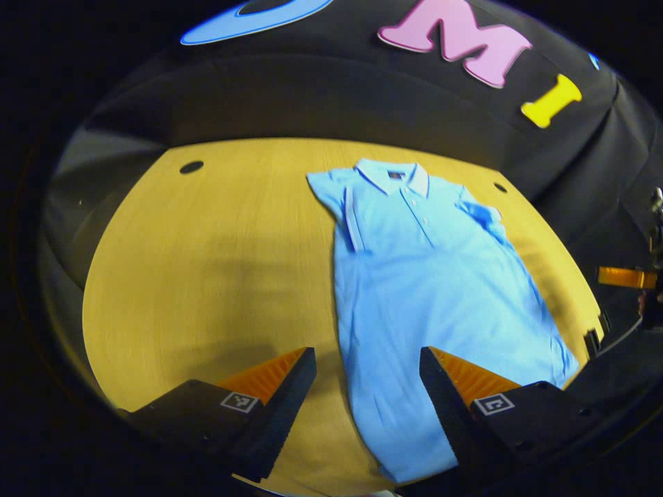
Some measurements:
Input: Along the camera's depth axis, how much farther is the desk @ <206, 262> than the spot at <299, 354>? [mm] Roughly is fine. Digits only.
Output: 114
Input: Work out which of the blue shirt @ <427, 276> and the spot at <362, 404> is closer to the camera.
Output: spot at <362, 404>
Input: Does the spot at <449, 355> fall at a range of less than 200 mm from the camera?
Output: Yes
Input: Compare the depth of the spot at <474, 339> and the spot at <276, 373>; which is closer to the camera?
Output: spot at <276, 373>
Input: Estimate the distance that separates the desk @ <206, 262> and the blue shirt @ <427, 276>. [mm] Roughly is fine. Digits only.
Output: 281
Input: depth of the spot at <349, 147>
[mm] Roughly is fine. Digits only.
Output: 482
